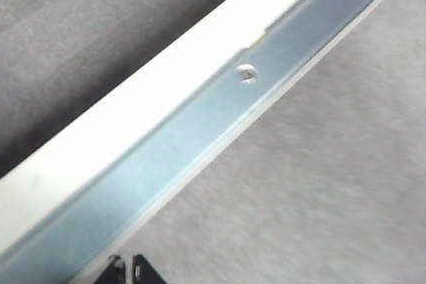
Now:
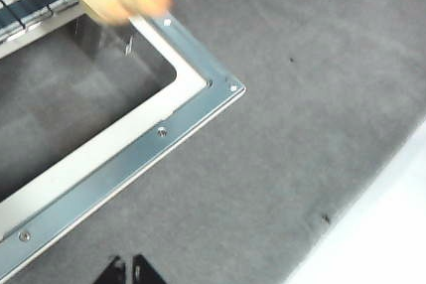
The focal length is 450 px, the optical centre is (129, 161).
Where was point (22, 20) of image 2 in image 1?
out of view
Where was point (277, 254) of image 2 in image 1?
[416, 276]
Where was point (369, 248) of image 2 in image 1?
out of view
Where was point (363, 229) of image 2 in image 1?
out of view
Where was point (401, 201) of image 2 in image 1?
out of view
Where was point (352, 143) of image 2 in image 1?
out of view
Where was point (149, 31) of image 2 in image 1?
out of view
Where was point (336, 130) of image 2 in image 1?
out of view
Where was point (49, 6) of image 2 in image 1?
out of view
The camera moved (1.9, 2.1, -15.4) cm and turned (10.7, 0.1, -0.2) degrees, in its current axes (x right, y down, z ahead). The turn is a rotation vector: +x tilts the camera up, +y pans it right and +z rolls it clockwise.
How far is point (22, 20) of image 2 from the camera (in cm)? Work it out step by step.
Match in image 1: out of view, so can't triangulate
Depth by eye ~ 33.0 cm
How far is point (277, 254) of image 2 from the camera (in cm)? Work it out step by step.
Match in image 1: (416, 276)
Lens distortion: small
Without the rotation = (416, 276) rotated by (-10.7, -0.1, 0.2) degrees = (434, 372)
Parallax in x = 434 - 277 = 157 px
Pixels from centre = 434 - 129 = 305 px
Depth = (focal length * move right - pixels from centre * move ahead) / parallax = (450 * 1.9 - 305 * (-15.4)) / 157 = (855 - (-4697)) / 157 = 5552 / 157 = 35.4 cm
